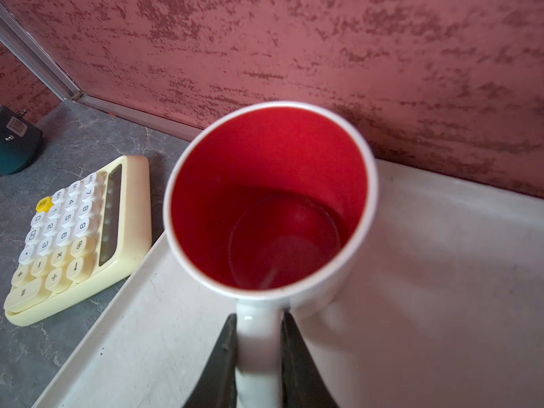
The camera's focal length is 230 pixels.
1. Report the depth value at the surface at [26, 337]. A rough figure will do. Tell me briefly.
The camera is separated from the surface at [26, 337] by 7 inches.
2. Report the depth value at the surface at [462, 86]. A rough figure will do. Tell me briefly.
The camera is separated from the surface at [462, 86] by 5 inches.
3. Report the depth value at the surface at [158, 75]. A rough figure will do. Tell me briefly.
The camera is separated from the surface at [158, 75] by 10 inches.
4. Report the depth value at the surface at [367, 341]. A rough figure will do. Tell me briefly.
The camera is separated from the surface at [367, 341] by 5 inches.
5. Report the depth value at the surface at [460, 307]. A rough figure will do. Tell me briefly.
The camera is separated from the surface at [460, 307] by 5 inches.
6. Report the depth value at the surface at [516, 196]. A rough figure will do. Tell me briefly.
The camera is separated from the surface at [516, 196] by 5 inches.
